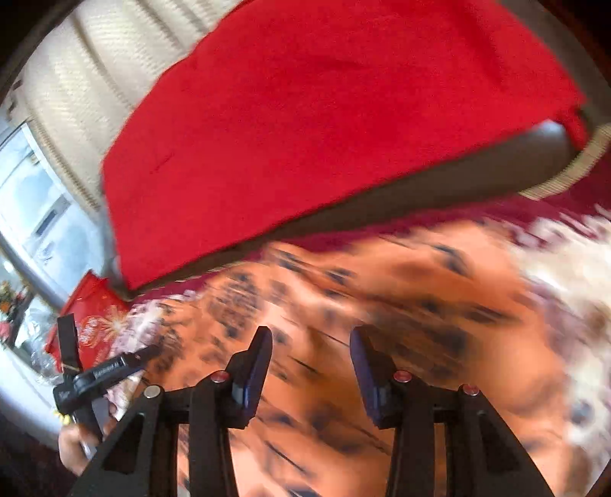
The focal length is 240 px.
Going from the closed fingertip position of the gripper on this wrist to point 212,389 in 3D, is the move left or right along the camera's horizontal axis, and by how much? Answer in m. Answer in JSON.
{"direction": "left", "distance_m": 0.034}

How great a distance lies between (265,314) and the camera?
0.673ft

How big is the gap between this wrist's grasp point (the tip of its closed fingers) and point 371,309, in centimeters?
5.4

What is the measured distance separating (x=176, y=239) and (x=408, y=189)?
0.488 meters

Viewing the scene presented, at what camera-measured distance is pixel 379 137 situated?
0.272 m

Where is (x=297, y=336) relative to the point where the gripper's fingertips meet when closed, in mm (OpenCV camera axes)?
(-10, 20, 54)

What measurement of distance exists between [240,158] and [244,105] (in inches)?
4.06

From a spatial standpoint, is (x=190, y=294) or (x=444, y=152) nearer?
(x=444, y=152)

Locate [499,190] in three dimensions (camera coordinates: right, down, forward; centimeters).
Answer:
(25.7, -10.2, 22.4)

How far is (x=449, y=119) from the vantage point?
221 millimetres

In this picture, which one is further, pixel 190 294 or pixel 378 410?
pixel 190 294

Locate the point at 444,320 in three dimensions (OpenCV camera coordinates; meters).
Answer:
(0.089, 0.035, 0.132)

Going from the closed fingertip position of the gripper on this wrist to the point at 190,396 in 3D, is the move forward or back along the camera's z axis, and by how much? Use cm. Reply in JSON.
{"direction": "back", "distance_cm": 6.5}

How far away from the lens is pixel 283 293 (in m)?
0.196

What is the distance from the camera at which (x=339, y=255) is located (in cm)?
19.5

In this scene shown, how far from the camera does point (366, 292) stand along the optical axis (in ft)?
0.551

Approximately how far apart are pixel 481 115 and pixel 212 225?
19.59 inches

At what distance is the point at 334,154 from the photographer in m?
0.307

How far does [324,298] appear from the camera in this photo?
179 mm

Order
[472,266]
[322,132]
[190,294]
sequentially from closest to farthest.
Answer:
[472,266] → [322,132] → [190,294]

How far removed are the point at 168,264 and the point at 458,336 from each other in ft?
1.984

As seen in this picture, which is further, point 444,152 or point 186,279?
point 186,279

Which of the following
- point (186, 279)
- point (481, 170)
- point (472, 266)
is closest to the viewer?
point (472, 266)

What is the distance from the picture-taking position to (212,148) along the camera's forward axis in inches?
15.11

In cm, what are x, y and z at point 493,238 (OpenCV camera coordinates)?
(16.2, -2.4, 15.6)

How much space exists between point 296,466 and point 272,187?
0.364 meters

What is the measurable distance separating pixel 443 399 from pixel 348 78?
0.373m
